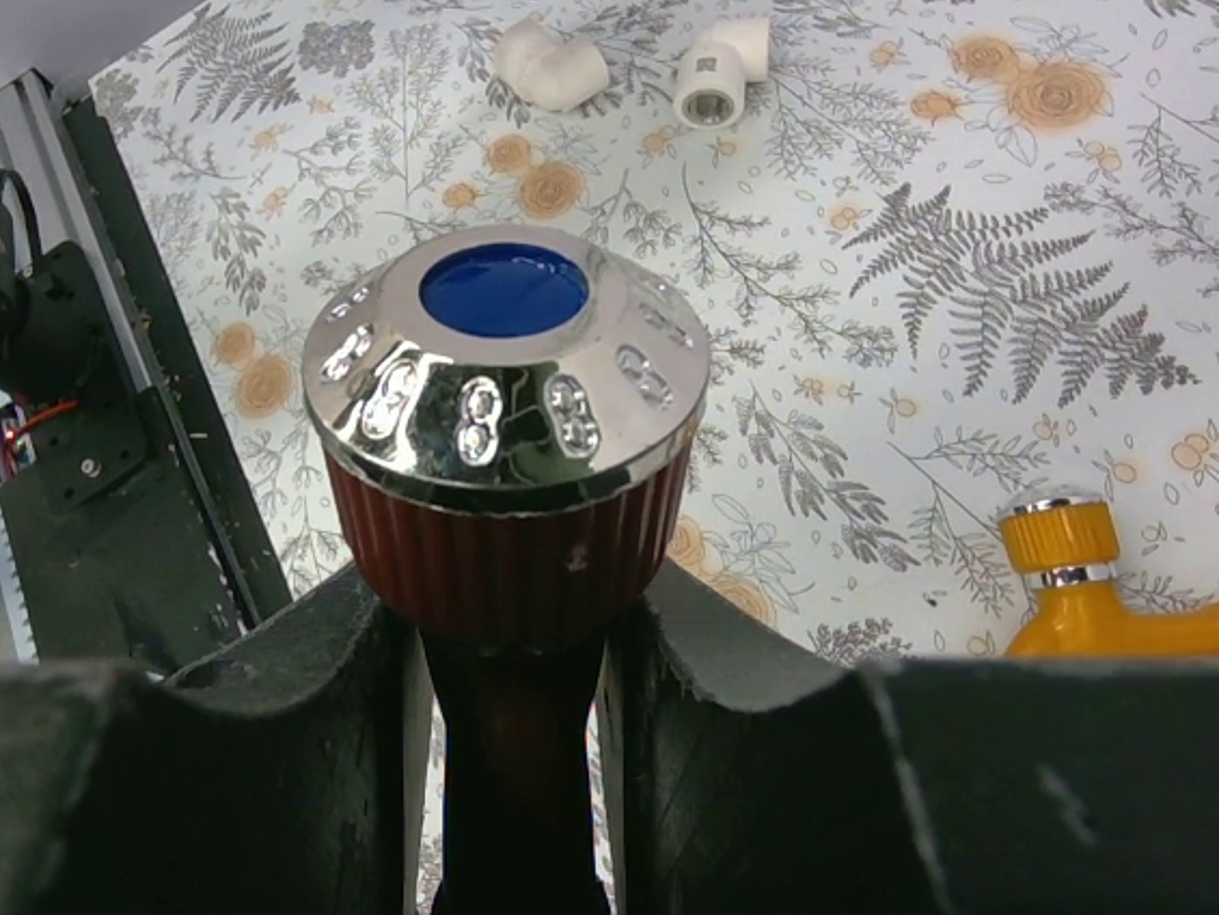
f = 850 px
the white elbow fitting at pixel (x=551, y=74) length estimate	7 cm
